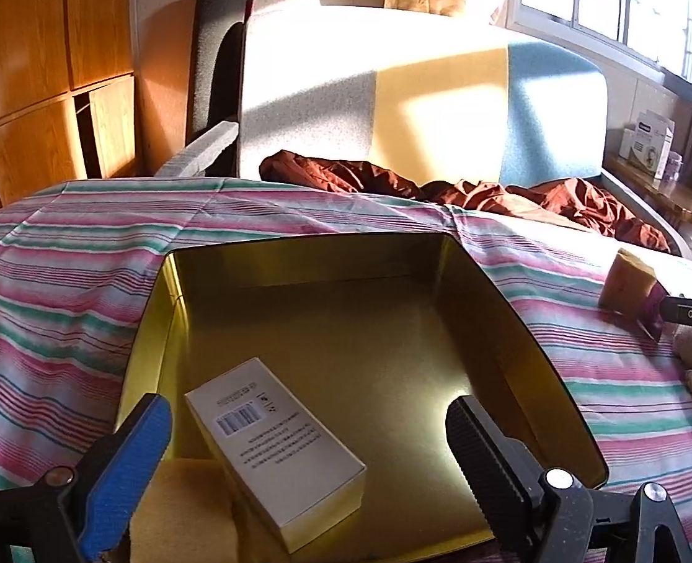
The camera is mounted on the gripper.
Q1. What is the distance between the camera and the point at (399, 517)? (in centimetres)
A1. about 19.8 cm

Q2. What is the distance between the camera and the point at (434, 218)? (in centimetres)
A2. about 51.5 cm

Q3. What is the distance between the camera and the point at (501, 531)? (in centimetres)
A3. about 6.7 cm

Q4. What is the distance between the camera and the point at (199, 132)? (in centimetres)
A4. about 106.6 cm

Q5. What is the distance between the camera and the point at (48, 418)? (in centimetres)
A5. about 20.9 cm

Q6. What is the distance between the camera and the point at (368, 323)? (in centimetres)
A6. about 33.8 cm

